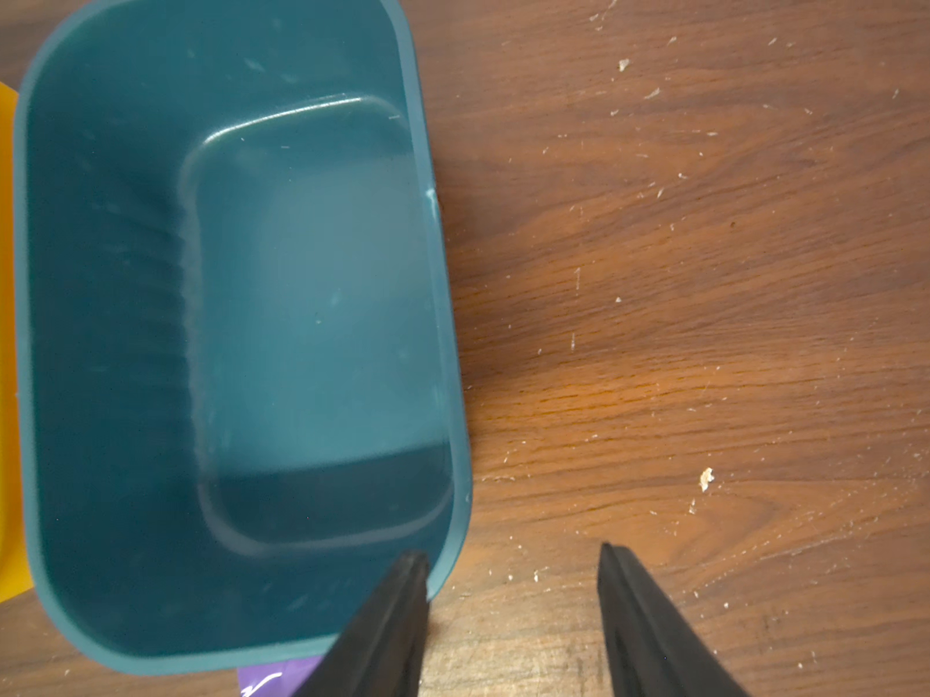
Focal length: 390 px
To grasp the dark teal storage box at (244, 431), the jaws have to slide left.
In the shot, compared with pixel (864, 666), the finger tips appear higher.
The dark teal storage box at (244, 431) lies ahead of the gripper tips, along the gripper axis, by 0.10 metres.
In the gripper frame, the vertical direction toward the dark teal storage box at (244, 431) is down.
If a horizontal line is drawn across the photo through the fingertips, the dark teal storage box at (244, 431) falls above it.
